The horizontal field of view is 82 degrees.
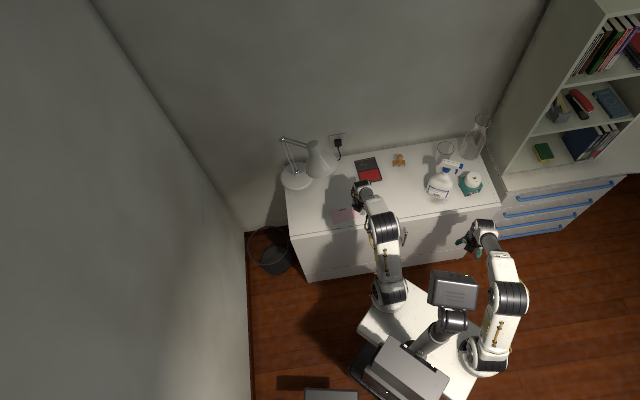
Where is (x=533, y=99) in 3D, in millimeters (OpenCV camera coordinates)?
(856, -403, 1473)

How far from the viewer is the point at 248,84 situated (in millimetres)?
1433

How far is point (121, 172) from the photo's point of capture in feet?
3.613

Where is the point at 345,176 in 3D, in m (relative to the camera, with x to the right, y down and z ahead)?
(0.129, -0.119, 1.855)

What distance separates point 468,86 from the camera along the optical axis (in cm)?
161.3

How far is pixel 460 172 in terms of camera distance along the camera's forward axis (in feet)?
5.935

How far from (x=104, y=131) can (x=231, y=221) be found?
1.279m

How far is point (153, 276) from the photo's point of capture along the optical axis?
1191 mm

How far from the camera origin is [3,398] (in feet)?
2.021

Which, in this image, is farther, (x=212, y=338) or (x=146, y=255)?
(x=212, y=338)

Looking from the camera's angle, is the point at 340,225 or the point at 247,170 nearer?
the point at 340,225

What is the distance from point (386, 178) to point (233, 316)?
43.40 inches

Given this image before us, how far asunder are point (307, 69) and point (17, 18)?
0.871m

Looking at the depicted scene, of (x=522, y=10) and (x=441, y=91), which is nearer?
(x=522, y=10)

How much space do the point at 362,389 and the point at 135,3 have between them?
2107mm

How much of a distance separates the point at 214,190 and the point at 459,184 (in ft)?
4.195

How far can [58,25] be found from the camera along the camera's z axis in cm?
92.0

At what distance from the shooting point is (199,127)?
5.256 feet

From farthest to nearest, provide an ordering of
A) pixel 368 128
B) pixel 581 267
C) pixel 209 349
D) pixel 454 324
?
pixel 581 267 > pixel 368 128 > pixel 209 349 > pixel 454 324

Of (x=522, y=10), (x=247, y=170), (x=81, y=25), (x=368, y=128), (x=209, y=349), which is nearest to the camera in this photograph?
(x=81, y=25)

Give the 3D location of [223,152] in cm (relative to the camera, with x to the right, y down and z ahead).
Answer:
(-46.6, -22.9, 177.4)

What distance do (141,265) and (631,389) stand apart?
2537 millimetres

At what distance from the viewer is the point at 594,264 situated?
232.5cm
